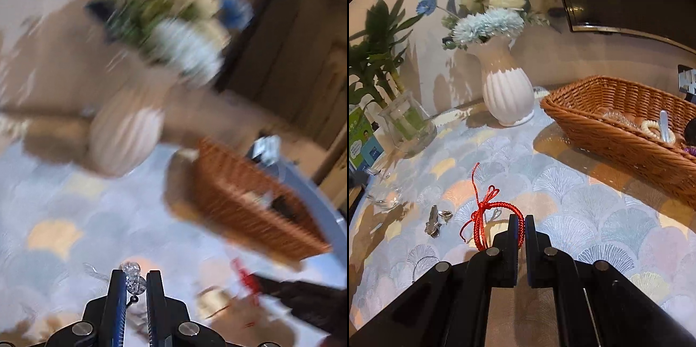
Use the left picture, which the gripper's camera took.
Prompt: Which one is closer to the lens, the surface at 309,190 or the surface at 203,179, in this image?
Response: The surface at 203,179.

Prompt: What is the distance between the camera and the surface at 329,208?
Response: 0.603 meters.

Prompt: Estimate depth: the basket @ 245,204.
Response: 0.346 meters.

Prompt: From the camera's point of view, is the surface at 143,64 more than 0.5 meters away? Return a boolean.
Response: False

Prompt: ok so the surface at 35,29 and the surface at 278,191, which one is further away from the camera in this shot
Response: The surface at 278,191.

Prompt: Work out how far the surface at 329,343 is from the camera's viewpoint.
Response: 0.195 meters.

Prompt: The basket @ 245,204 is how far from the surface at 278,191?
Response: 0.237 meters.

